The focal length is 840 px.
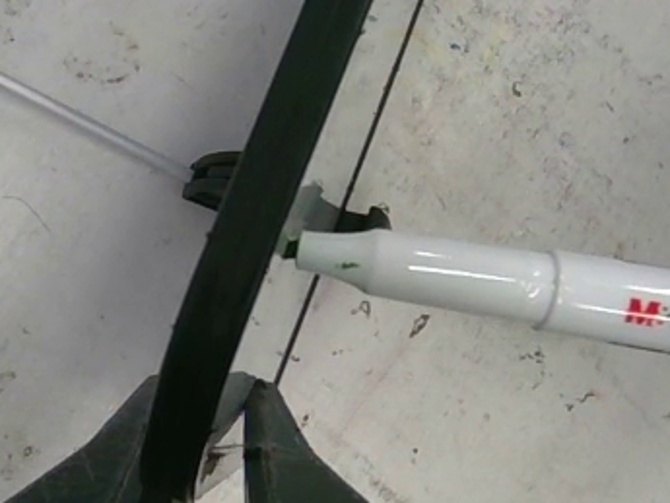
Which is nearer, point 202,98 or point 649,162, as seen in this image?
point 202,98

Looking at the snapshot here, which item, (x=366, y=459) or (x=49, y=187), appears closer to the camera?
(x=49, y=187)

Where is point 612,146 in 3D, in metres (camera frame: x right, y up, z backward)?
(0.113, 0.042, -0.363)

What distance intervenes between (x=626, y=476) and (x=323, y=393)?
14.1 cm

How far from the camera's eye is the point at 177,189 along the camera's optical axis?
0.283 metres

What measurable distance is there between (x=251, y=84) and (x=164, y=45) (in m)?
0.033

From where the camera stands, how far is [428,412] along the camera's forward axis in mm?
318

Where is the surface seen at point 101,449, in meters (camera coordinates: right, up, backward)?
(-0.030, -0.025, -0.103)

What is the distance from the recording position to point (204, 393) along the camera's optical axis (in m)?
0.112

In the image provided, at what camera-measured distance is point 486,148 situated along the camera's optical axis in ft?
1.105

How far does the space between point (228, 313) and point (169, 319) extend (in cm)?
17.1

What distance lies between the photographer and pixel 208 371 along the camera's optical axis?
11.2cm

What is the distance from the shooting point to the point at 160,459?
0.106 m

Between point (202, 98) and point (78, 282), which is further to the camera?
point (202, 98)

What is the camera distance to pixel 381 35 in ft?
1.052

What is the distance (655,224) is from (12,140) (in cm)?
26.1

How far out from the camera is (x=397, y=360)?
314mm

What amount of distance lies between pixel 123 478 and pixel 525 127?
281mm

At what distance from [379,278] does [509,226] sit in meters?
0.245

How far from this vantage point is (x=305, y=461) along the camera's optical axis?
0.337 feet

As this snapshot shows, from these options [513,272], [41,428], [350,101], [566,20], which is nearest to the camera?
[513,272]

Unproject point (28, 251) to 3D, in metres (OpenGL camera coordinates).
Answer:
(-0.099, 0.000, -0.261)

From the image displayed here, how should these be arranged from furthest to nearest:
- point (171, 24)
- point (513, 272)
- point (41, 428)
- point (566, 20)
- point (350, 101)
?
point (566, 20) → point (350, 101) → point (171, 24) → point (41, 428) → point (513, 272)
